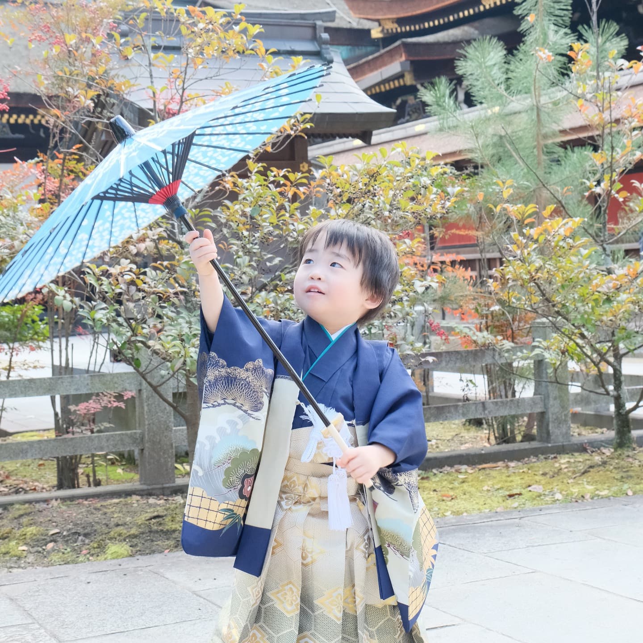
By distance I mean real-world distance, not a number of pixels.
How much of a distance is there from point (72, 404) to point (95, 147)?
2724mm

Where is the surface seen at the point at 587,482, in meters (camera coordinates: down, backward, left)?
(1.09, -5.24, -1.80)

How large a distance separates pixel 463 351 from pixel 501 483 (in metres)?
1.03

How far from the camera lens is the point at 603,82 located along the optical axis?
5.57 m

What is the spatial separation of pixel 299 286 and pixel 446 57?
17.7 m

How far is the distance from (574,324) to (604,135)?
1.85 meters

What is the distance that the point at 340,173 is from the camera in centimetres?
464

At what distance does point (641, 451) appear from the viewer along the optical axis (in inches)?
236

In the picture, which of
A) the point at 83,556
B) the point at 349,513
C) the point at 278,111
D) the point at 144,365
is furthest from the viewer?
the point at 144,365

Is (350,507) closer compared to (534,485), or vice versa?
(350,507)

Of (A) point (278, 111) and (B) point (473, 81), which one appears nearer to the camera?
(A) point (278, 111)

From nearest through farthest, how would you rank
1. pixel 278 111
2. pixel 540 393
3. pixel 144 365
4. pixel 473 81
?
pixel 278 111 → pixel 144 365 → pixel 540 393 → pixel 473 81

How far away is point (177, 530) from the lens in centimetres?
419

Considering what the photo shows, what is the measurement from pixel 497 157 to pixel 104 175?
6109 mm

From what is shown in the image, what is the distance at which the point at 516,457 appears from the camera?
6.02 m

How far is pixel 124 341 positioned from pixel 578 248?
2.98m

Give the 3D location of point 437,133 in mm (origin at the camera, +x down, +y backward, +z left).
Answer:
(-2075, -8562, -1285)

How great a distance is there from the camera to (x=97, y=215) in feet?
7.43

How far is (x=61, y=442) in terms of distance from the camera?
4711mm

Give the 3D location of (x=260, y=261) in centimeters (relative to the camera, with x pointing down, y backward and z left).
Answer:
(-34, -439, 35)

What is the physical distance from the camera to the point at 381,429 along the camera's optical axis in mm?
2010

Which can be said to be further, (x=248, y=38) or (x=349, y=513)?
(x=248, y=38)

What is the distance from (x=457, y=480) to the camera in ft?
18.0
